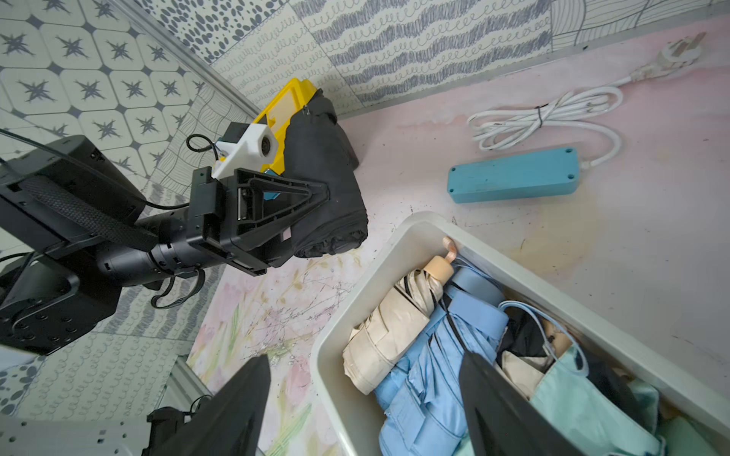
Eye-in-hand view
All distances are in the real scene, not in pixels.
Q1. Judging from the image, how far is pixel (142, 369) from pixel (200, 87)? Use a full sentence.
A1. A straight line from pixel (142, 369) to pixel (200, 87) would be 29.3 in long.

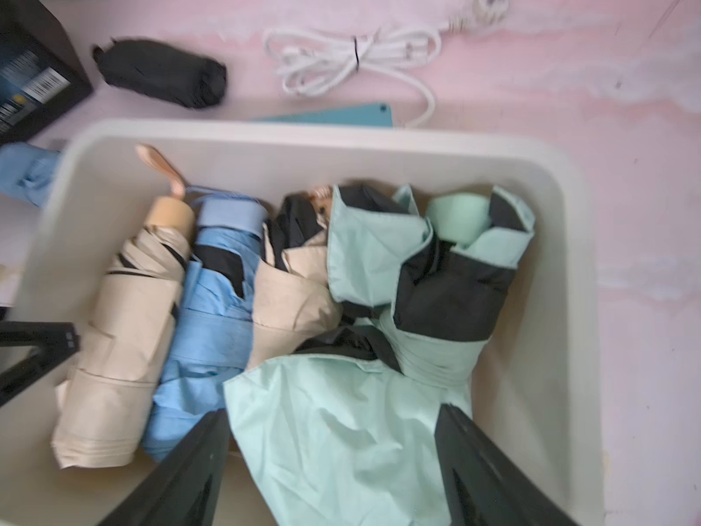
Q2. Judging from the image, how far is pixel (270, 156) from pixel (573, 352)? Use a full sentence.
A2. A straight line from pixel (270, 156) to pixel (573, 352) would be 6.8 in long.

